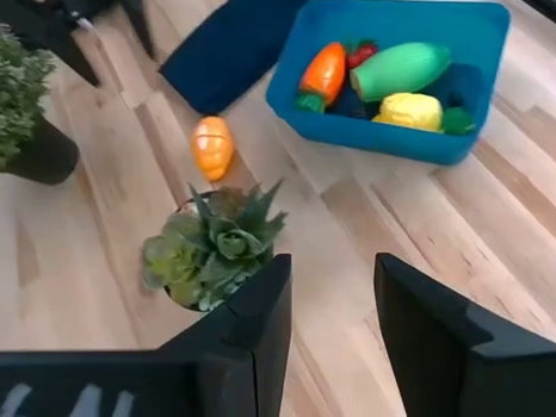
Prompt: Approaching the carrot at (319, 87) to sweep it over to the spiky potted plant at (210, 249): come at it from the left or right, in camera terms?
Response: Right

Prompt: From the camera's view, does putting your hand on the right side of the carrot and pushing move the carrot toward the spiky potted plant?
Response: Yes

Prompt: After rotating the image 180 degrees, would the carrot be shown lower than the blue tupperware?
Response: No

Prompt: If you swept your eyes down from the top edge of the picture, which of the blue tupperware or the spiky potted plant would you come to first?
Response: The blue tupperware

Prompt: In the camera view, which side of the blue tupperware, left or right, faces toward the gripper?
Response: Left

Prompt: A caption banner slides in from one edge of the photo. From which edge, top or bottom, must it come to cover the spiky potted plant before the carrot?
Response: Bottom

